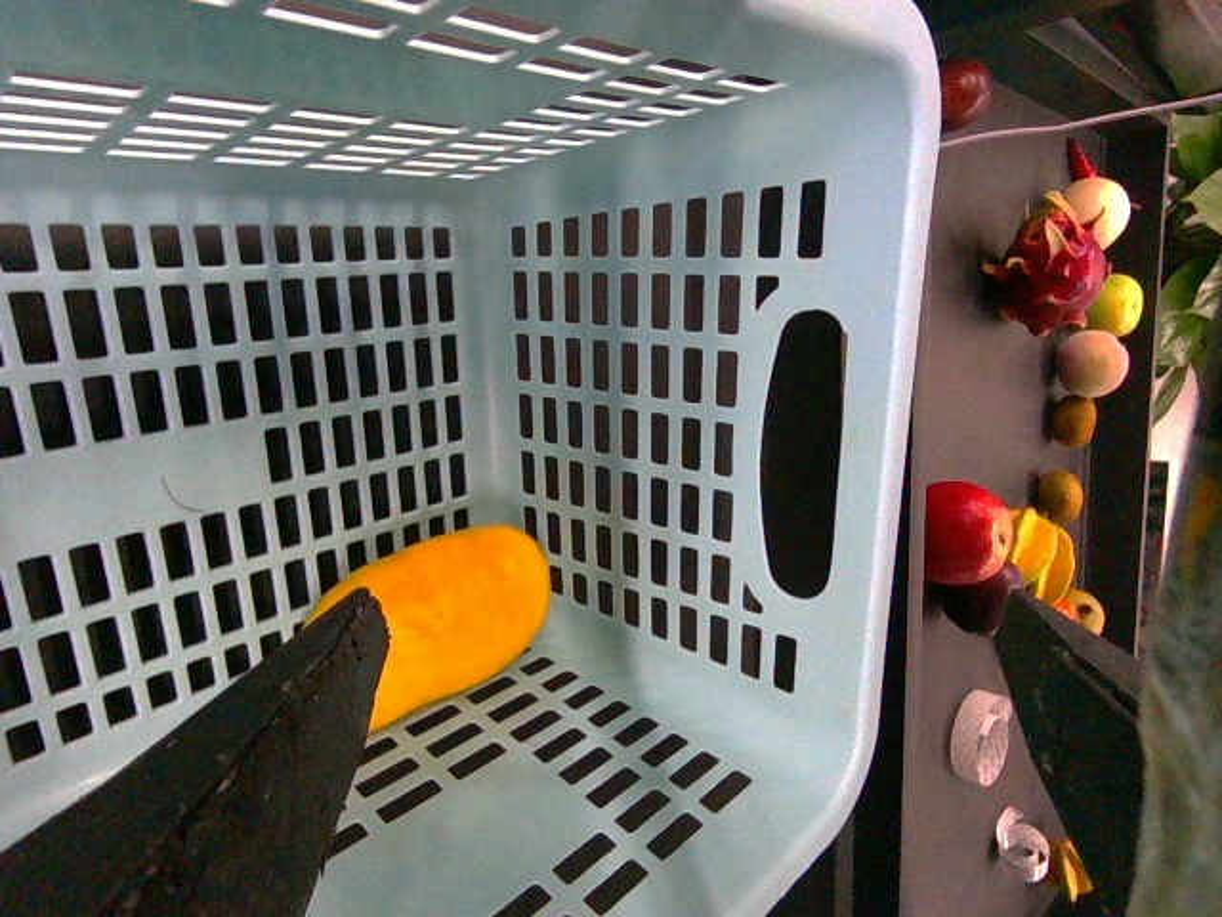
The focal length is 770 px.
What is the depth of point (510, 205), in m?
0.34
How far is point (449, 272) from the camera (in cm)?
35.1
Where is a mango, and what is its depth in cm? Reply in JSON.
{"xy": [442, 612], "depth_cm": 32.7}
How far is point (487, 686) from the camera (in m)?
0.34
